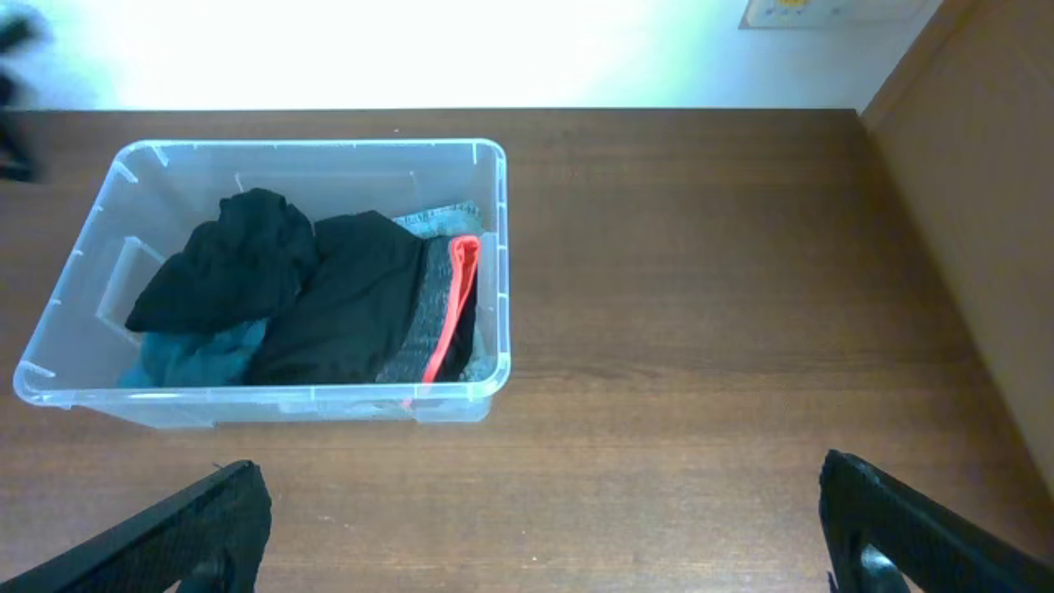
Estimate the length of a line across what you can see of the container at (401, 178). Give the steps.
Real size ≈ 38.8 cm
Edges: (56, 284), (507, 282)
Size in the image = √((507 − 56)² + (284 − 282)²) = 451 px
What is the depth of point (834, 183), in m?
0.731
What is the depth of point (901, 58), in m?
0.740
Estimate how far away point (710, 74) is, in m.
0.754
